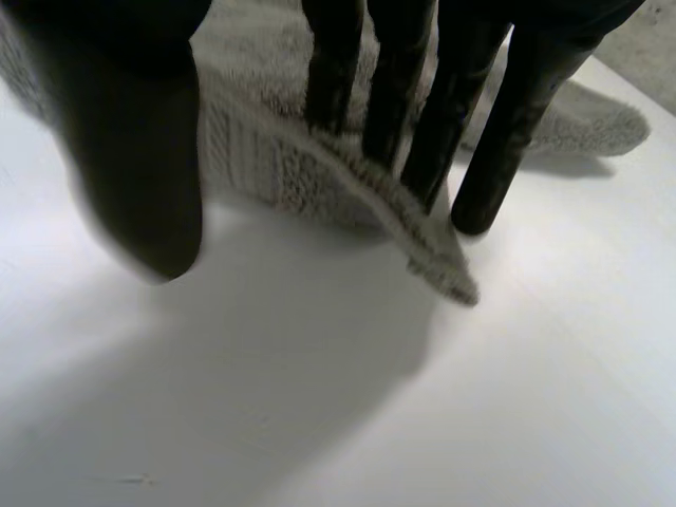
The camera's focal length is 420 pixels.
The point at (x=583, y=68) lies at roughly 55 cm from the camera.
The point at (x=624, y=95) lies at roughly 54 cm from the camera.
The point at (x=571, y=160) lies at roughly 39 cm from the camera.
